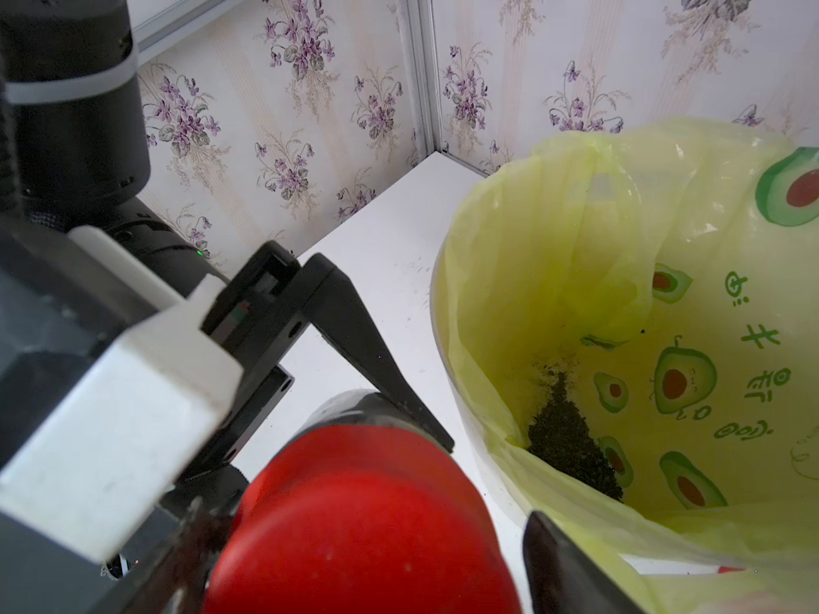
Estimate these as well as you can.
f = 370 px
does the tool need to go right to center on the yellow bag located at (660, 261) Yes.
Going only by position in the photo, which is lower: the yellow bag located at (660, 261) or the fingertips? The fingertips.
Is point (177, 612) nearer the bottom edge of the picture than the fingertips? Yes.
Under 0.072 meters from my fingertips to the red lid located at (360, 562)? Yes.
